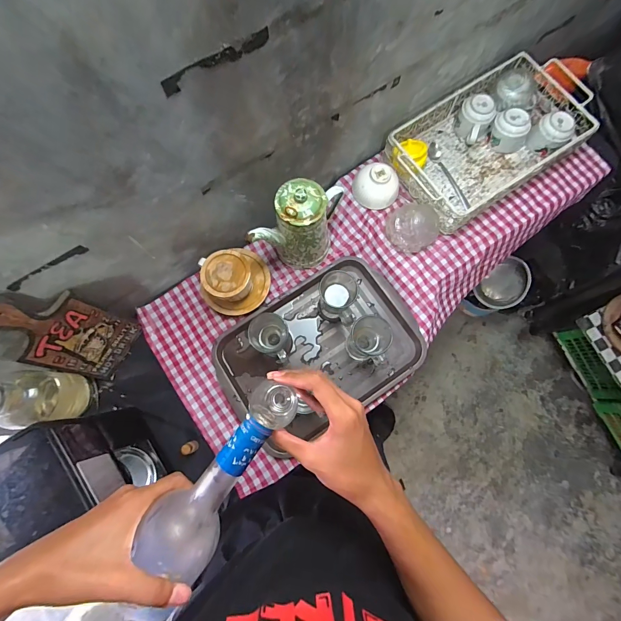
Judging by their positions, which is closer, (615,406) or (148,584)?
(148,584)

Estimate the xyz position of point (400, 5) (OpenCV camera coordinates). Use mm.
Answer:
(135, -460, 490)

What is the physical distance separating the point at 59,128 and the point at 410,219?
1.978 feet

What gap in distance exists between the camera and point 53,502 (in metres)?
0.43

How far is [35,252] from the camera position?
1.548ft

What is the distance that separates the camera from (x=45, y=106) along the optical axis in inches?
13.14

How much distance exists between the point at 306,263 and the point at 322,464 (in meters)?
0.53

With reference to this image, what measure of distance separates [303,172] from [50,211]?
464 mm

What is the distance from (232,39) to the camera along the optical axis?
0.39m

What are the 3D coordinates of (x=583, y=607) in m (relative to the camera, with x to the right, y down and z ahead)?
(1.093, 1.187, 1.298)

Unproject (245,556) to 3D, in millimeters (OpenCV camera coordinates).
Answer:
(-67, 255, 336)

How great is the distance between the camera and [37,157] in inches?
14.51

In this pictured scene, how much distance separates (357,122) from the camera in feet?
2.19

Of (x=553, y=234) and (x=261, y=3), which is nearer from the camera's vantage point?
(x=261, y=3)

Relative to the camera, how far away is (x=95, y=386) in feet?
2.36

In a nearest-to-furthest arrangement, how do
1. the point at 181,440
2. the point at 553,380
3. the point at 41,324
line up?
1. the point at 41,324
2. the point at 181,440
3. the point at 553,380

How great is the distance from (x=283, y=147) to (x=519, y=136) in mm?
564

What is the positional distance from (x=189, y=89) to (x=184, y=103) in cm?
1.8

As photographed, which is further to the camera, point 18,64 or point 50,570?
point 18,64

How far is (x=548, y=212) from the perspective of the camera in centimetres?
77.7

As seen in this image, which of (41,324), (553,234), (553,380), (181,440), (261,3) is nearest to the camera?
(261,3)

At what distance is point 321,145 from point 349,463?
1.983ft

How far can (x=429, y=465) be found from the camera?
1.39 meters
